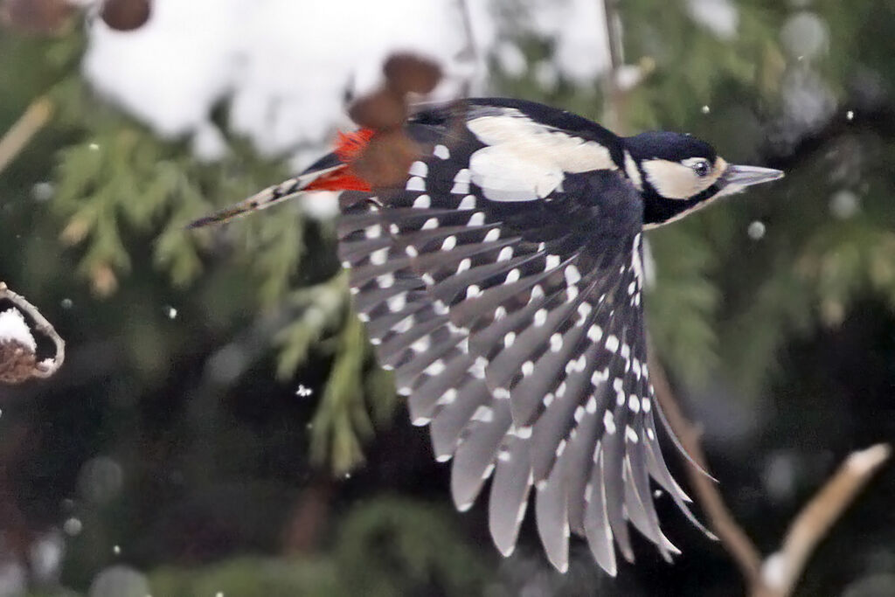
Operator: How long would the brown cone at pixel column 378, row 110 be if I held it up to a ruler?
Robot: 2 centimeters
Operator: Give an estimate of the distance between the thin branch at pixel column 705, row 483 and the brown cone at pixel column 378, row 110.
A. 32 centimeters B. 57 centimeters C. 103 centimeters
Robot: A.
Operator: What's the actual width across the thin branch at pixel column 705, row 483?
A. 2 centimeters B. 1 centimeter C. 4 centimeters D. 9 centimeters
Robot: B.
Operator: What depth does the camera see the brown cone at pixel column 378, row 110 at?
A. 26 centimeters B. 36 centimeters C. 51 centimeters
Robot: C.
